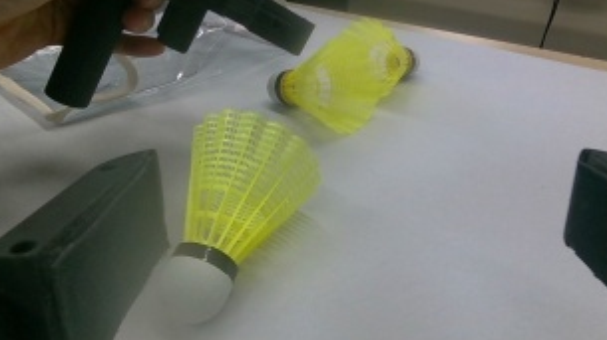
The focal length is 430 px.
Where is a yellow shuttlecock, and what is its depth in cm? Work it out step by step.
Pixel: (253, 181)
Edge pixels: (167, 269), (281, 126)
Size in pixels = √((281 − 167)² + (269 − 126)²) = 183 px
True size ≈ 7.5 cm
Distance = focal length × true size / size in pixels = 430 × 7.5 / 183 = 17.6 cm
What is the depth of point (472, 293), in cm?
17.6
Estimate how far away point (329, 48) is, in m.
0.319
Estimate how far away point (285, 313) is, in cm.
17.0
